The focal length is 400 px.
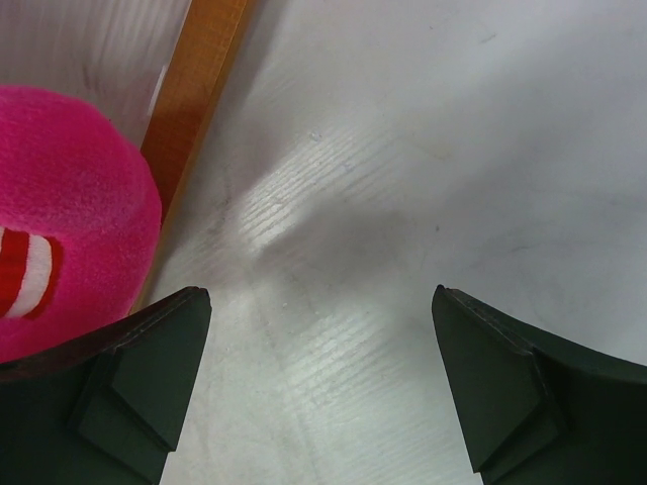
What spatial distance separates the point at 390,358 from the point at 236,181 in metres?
0.106

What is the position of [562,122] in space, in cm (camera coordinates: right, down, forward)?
(9.2, -4.5, 15.0)

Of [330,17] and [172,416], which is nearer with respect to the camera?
[172,416]

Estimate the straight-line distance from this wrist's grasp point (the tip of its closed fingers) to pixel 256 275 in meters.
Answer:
0.044

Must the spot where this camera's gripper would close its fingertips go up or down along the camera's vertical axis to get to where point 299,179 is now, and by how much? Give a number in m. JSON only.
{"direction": "up", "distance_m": 0.045}

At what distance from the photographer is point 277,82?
0.166m

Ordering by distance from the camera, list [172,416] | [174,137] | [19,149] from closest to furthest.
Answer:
[19,149]
[172,416]
[174,137]

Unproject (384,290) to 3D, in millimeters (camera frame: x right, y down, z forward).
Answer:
(28, 22, 174)

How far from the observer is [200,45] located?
148mm

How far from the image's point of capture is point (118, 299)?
13.9 centimetres

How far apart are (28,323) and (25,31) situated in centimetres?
14.4

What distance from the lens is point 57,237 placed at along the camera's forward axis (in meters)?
0.114

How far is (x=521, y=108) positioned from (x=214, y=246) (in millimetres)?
141

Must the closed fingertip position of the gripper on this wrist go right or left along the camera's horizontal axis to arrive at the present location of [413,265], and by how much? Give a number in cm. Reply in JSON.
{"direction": "right", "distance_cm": 4.2}

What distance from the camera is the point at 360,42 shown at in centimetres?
15.8

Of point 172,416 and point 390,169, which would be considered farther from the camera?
point 390,169

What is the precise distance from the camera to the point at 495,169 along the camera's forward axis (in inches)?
6.18

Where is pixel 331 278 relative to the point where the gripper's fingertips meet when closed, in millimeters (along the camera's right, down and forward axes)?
(7, -2, 29)

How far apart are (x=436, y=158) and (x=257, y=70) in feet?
0.273

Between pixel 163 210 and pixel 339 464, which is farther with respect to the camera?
pixel 339 464

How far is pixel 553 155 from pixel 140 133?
17.5cm

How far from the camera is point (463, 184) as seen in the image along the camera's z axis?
6.31 inches

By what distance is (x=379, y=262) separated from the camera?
0.566ft

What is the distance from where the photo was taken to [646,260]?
153 millimetres

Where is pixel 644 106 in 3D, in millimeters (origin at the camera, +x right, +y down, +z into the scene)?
(118, -49, 144)

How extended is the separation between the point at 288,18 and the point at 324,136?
0.050 m

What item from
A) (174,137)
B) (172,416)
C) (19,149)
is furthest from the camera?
(174,137)
